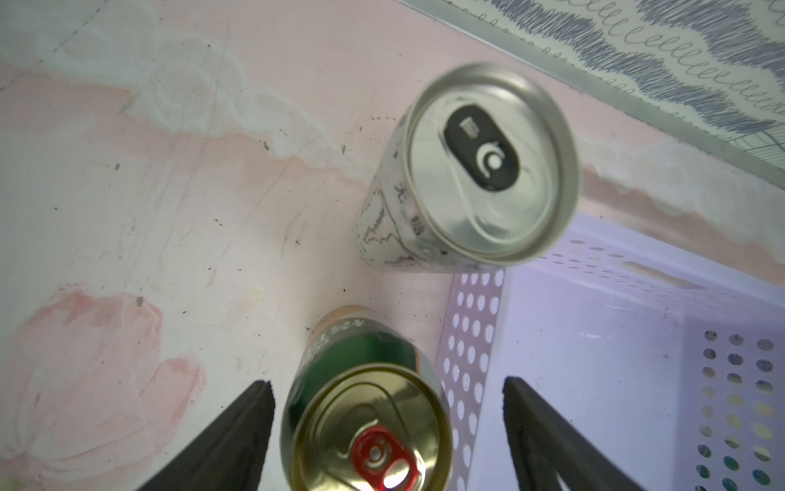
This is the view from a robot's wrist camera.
Question: Does the slim silver can near 488,165 sit on the left-hand side of the gripper in this picture? (yes/no)
Answer: no

Question: In this image, how far are the gripper's fingertips from the gold-topped can near 366,429?
Answer: roughly 12 mm

Question: How far ahead of the fingertips, along the gripper's axis, is the slim silver can near 488,165?
Answer: roughly 15 mm

Question: How much up-down offset separates the slim silver can near 488,165 from the TCP's approach line in the tool frame?
Answer: 71 mm up

